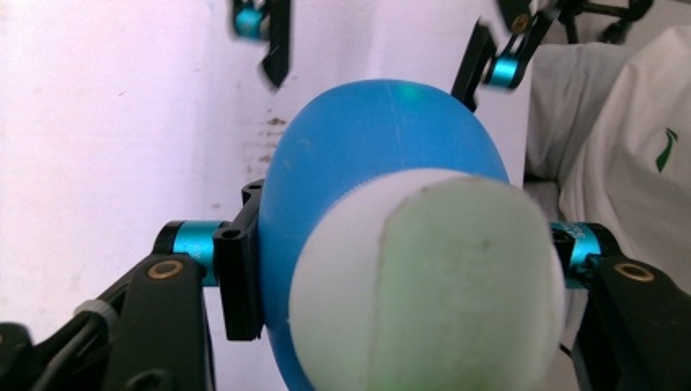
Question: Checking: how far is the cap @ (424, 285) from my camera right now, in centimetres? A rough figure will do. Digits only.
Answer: 6

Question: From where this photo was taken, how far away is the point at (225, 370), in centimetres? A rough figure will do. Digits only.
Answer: 33

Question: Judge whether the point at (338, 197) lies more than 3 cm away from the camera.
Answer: Yes

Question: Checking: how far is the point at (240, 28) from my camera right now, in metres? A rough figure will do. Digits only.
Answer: 0.16

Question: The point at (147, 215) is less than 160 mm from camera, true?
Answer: No

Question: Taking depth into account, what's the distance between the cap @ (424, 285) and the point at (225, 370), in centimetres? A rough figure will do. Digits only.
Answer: 33

